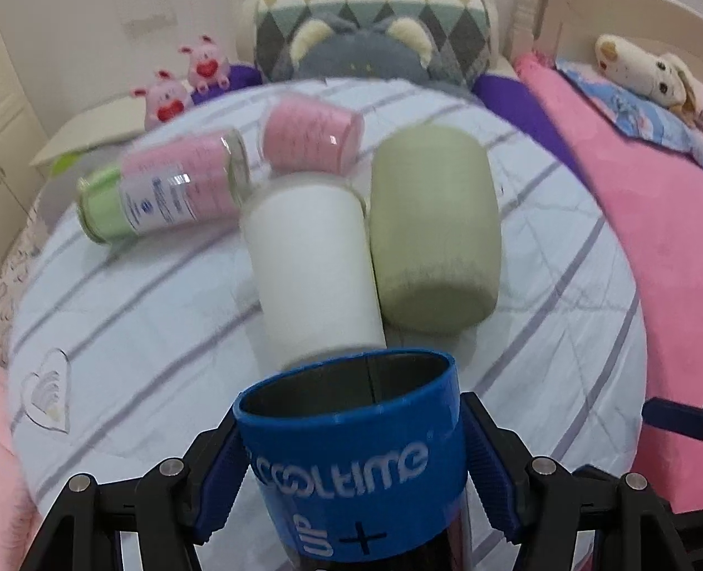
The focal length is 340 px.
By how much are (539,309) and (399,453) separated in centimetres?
16.6

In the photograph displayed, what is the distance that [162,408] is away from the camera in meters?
0.166

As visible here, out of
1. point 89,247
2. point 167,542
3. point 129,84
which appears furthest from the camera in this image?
point 129,84

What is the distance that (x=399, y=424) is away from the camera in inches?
2.75

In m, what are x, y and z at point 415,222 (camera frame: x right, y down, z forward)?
(0.030, -0.030, 0.158)

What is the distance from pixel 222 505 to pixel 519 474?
7.6cm

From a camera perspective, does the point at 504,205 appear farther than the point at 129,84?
No

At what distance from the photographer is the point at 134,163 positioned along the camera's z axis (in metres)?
0.200

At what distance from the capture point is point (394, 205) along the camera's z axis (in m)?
0.168

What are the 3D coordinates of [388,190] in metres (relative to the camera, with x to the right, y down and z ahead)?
(0.019, -0.050, 0.176)

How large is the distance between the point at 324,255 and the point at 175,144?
0.153 metres

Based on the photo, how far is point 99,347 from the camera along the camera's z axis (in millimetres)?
187

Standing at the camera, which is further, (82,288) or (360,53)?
(360,53)

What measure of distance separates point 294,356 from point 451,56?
0.951 meters

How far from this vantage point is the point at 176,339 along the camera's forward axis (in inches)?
7.54

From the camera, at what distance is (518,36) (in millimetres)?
792

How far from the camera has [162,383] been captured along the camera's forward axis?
0.575 feet
